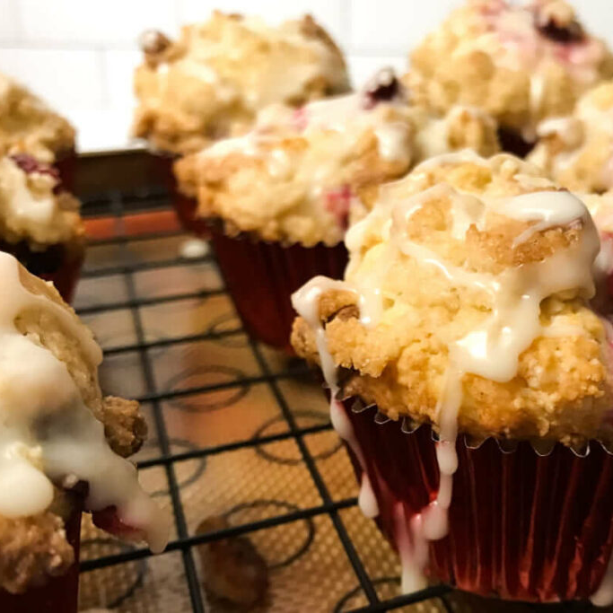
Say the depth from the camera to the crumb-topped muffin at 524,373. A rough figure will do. 21 centimetres
